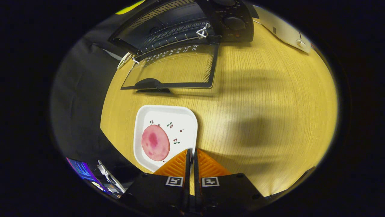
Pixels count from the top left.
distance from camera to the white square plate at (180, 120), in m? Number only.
0.170
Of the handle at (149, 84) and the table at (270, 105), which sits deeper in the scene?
handle
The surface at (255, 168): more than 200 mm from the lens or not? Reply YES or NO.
NO
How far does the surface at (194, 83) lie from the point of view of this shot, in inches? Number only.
4.9
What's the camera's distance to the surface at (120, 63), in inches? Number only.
16.1
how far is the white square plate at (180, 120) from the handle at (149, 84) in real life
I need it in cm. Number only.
9.7
